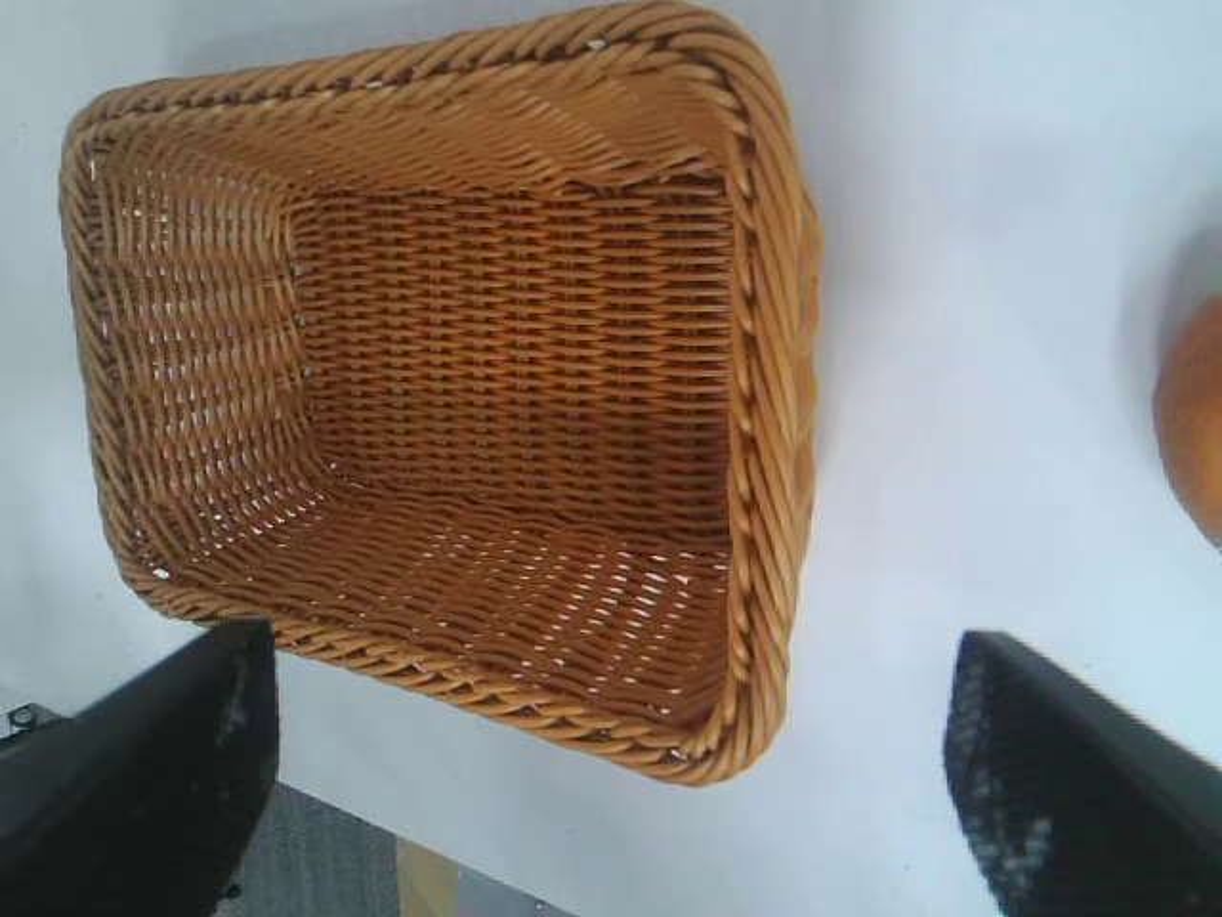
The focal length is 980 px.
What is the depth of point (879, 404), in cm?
30.5
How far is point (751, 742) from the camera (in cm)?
21.9
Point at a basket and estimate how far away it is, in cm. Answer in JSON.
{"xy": [447, 316], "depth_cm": 38.0}
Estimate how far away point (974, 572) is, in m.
0.300
